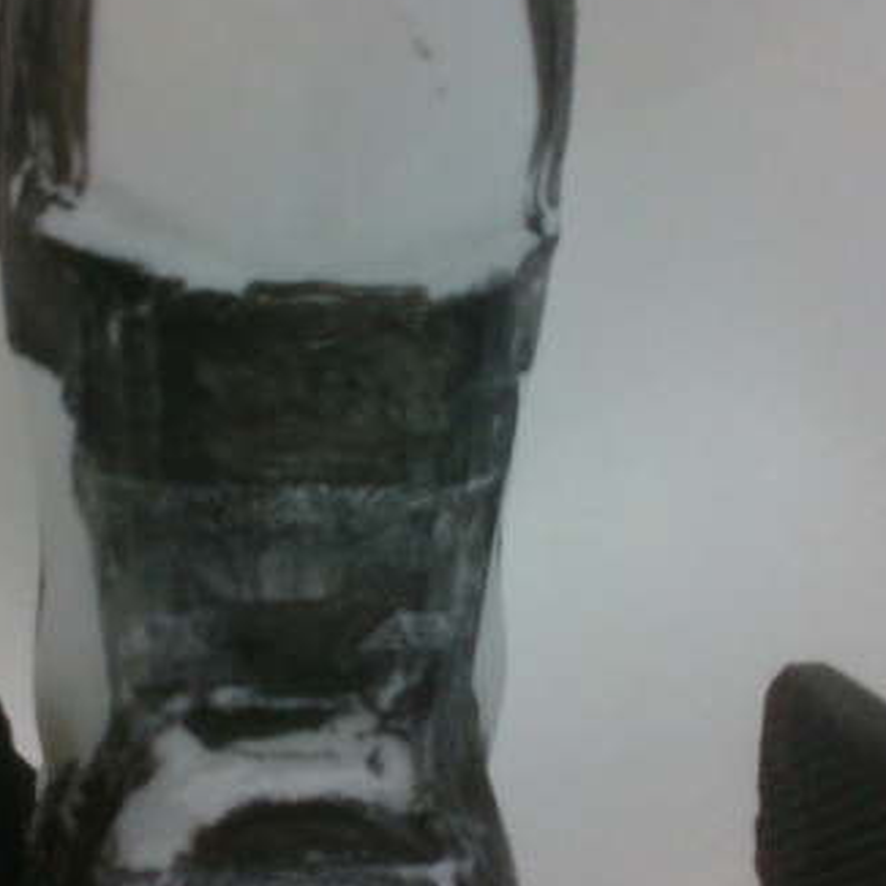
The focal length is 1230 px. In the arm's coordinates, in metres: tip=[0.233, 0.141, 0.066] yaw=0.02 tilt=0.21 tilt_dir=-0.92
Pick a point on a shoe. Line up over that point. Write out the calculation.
Shoe: pixel (268, 445)
Going straight down, the gripper lands at: (333, 476)
Error right in the picture: about -0.010 m
Error up in the picture: about 0.044 m
Picture right, in the arm's axes = (cos(yaw), sin(yaw)) = (cos(0.02), sin(0.02)) = (1.000, 0.020)
Picture up, in the arm's axes = (-sin(yaw), cos(yaw)) = (-0.020, 1.000)
Move = error right * picture right + error up * picture up = -0.010 * (1.000, 0.020) + 0.044 * (-0.020, 1.000) = (-0.011, 0.044) m
Target = tip + move = (0.233, 0.141) + (-0.011, 0.044) = (0.222, 0.185) m
Length of the move = sqrt((-0.011)^2 + 0.044^2) = 0.045 m
Already lined up (within 0.02 m)? 0.045 >= 0.02, so no
